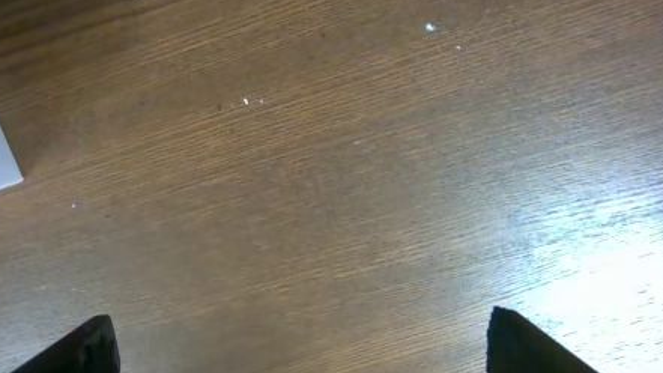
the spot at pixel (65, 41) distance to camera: 26.4 centimeters
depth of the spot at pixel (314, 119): 27.7 centimeters
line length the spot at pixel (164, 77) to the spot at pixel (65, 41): 6.2 centimeters
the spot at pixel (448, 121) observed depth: 27.8 centimeters
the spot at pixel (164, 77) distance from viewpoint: 27.0 centimeters
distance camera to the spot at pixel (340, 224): 29.0 centimeters
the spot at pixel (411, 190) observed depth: 28.6 centimeters
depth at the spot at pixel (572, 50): 27.2 centimeters
